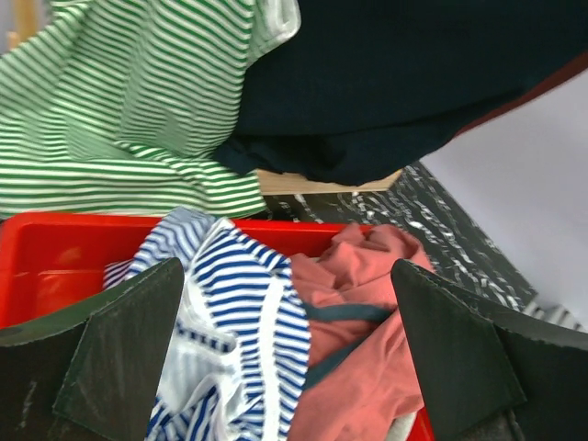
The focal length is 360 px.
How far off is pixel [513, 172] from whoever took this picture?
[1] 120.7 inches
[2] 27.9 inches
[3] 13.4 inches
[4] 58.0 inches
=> [2]
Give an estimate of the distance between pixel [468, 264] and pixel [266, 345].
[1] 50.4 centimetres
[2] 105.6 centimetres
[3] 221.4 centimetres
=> [1]
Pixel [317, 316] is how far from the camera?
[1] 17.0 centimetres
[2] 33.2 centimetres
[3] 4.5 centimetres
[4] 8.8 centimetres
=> [2]
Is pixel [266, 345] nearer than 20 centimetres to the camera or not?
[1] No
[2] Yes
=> [1]
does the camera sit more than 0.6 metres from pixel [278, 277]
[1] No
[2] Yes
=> [1]
